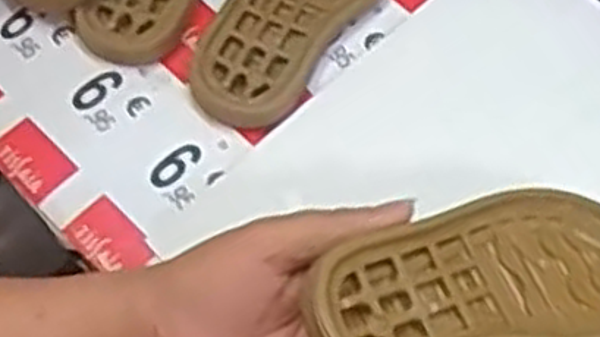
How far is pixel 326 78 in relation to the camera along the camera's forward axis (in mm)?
495

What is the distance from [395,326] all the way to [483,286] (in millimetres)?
44

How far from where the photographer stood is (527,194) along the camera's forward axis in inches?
16.58

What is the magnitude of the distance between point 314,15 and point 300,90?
43 mm

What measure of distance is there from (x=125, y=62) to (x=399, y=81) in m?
0.13

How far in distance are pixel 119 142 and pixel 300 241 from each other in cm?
13.3

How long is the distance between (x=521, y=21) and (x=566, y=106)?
1.91 inches

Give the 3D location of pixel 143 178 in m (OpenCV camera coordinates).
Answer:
(-0.073, 0.004, 0.474)

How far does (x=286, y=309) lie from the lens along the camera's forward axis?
405 millimetres

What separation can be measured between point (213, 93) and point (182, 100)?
0.067 feet

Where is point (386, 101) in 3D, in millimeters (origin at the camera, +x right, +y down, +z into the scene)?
(41, -32, 493)

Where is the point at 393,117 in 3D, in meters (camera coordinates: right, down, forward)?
(0.044, -0.024, 0.489)

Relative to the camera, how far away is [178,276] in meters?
0.40

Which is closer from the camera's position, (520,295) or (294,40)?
(520,295)

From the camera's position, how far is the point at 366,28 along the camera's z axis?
1.665 feet

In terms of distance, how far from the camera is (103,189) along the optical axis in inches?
18.49

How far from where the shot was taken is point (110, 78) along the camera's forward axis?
0.50 metres

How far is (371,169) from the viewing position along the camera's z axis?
47.7 cm

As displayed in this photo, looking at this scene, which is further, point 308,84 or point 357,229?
point 308,84

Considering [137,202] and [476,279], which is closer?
[476,279]

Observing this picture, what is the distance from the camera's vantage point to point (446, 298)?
15.25 inches
